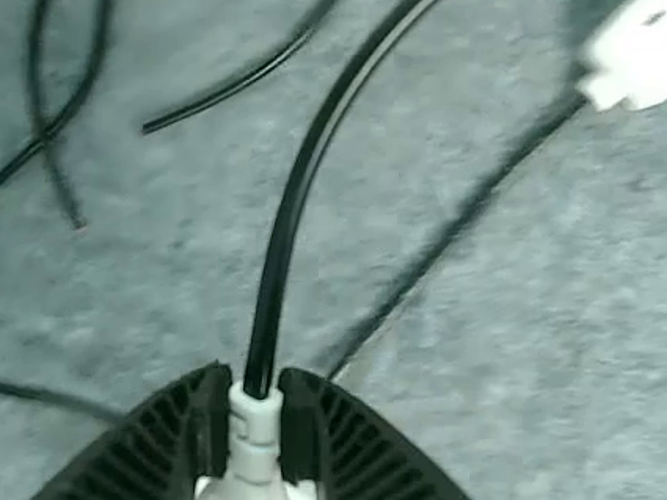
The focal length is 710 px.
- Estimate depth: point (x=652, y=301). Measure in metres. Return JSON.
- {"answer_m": 0.234}
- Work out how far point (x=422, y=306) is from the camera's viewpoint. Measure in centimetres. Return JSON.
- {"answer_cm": 23.9}
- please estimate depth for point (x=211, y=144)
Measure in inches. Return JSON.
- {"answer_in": 9.4}
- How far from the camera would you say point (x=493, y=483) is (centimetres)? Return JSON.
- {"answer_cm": 24.4}
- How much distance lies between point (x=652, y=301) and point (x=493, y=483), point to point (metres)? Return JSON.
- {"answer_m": 0.080}
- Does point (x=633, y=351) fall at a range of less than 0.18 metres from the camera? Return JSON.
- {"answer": false}
